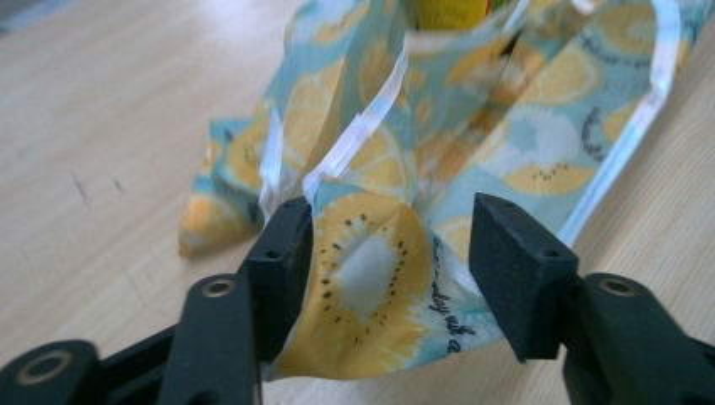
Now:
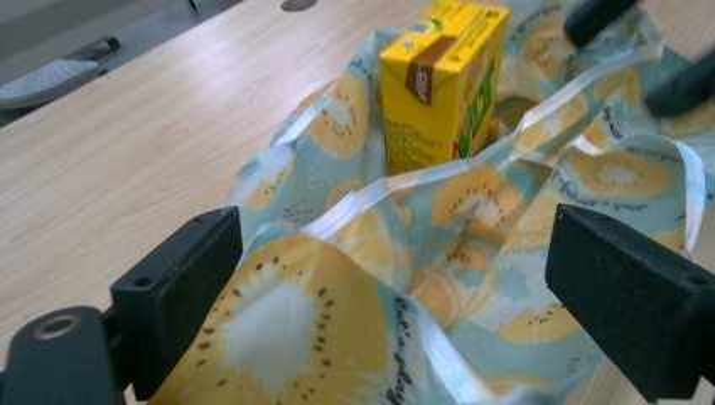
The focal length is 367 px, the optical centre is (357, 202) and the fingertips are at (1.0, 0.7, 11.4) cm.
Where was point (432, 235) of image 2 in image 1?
[457, 103]
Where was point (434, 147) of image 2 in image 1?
[468, 3]
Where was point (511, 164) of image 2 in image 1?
[537, 28]
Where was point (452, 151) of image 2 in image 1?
[487, 4]
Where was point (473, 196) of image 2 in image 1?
[497, 64]
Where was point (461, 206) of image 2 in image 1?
[486, 74]
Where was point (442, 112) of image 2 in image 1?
out of view
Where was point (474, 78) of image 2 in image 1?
out of view
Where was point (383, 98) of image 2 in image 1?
out of view
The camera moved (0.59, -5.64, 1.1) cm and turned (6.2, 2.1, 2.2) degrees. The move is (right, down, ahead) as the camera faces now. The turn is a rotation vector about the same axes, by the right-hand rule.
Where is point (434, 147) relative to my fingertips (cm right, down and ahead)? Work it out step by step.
In image 1: (468, 3)
Lens distortion: small
Without the rotation = (468, 3) rotated by (-6.2, -2.1, -2.2) degrees = (442, 50)
Parallax in y = 50 - 147 = -97 px
Pixels from centre = 50 - 202 = -152 px
Depth = (focal length * move down - pixels from centre * move ahead) / parallax = (367 * (-5.64) - (-152) * 1.1) / (-97) = (-2069.88 - (-167.2)) / (-97) = -1902.68 / (-97) = 19.6 cm
Right of the camera = (x - centre x) * depth / focal length = (434 - 357) * 19.6 / 367 = 4.1 cm
Down from the camera = (y - centre y) * depth / focal length = (147 - 202) * 19.6 / 367 = -2.9 cm
Offset = (right, down, depth) - fingertips = (4.1, -2.9, 19.6) - (1.0, 0.7, 11.4) = (3.1, -3.6, 8.2) cm
Would the fingertips close on that exact spot? no
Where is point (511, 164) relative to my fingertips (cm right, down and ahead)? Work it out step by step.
In image 1: (537, 28)
Lens distortion: small
Without the rotation = (537, 28) rotated by (-6.2, -2.1, -2.2) degrees = (508, 71)
Parallax in y = 71 - 164 = -93 px
Pixels from centre = 71 - 202 = -131 px
Depth = (focal length * move down - pixels from centre * move ahead) / parallax = (367 * (-5.64) - (-131) * 1.1) / (-93) = (-2069.88 - (-144.1)) / (-93) = -1925.78 / (-93) = 20.7 cm
Right of the camera = (x - centre x) * depth / focal length = (511 - 357) * 20.7 / 367 = 8.7 cm
Down from the camera = (y - centre y) * depth / focal length = (164 - 202) * 20.7 / 367 = -2.1 cm
Offset = (right, down, depth) - fingertips = (8.7, -2.1, 20.7) - (1.0, 0.7, 11.4) = (7.7, -2.8, 9.3) cm
Would the fingertips close on that exact spot? no
